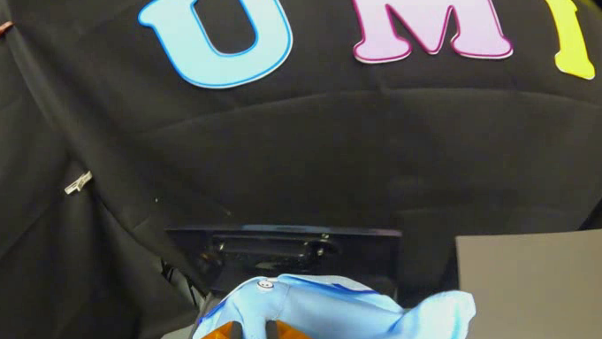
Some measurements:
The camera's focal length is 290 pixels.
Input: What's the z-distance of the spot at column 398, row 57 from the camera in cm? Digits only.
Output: 55.1
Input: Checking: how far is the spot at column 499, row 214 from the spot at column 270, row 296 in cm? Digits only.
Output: 86.0
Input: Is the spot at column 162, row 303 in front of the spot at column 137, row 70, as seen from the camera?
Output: no
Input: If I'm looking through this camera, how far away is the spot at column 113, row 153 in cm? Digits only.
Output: 79.4
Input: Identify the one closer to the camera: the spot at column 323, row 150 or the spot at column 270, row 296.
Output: spot at column 270, row 296
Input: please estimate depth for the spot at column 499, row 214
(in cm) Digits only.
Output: 72.7
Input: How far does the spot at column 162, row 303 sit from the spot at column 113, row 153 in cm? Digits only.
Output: 80.3
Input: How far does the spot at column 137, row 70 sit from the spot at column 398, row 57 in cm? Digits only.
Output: 61.5
